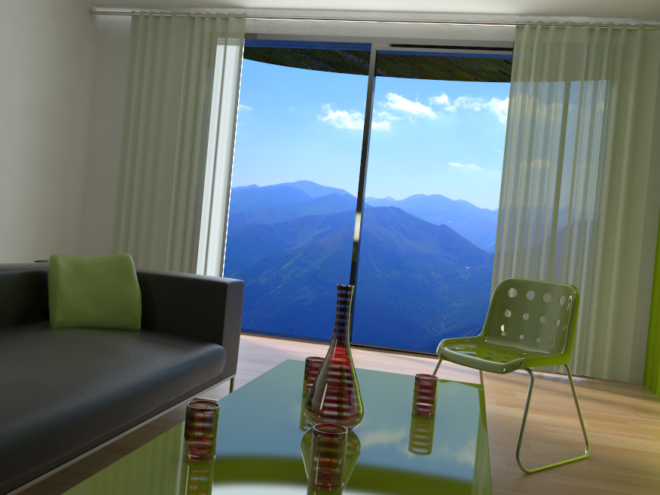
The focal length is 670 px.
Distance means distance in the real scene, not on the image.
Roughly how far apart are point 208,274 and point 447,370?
2.06 metres

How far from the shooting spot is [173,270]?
18.0ft

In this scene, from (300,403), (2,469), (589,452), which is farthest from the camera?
(589,452)

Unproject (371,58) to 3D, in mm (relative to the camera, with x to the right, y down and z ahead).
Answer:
(329, -1516, 5338)

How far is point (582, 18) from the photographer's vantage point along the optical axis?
4870 millimetres

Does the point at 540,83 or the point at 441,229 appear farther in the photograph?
the point at 441,229

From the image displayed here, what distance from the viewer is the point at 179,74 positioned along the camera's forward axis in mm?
5505

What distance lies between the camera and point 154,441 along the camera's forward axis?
5.31 ft

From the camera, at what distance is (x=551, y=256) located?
16.0 ft

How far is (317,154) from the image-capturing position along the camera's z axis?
11.5m

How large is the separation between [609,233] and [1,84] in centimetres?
447

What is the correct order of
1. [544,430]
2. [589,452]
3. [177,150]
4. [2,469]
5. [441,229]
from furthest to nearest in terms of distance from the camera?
1. [441,229]
2. [177,150]
3. [544,430]
4. [589,452]
5. [2,469]

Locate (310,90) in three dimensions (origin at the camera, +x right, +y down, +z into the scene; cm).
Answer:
(-34, -271, 1146)

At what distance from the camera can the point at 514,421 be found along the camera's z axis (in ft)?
11.4

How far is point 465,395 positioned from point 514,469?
546mm

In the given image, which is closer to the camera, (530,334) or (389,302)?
(530,334)

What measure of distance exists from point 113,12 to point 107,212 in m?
1.68

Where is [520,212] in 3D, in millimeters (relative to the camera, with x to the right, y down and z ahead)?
(1412, -262, 4920)

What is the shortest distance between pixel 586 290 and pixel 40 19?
14.9 ft

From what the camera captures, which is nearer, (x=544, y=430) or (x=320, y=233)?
(x=544, y=430)

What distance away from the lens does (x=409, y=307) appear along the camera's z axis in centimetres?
1142

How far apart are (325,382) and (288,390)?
1.54 ft

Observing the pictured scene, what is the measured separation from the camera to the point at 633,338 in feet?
16.1
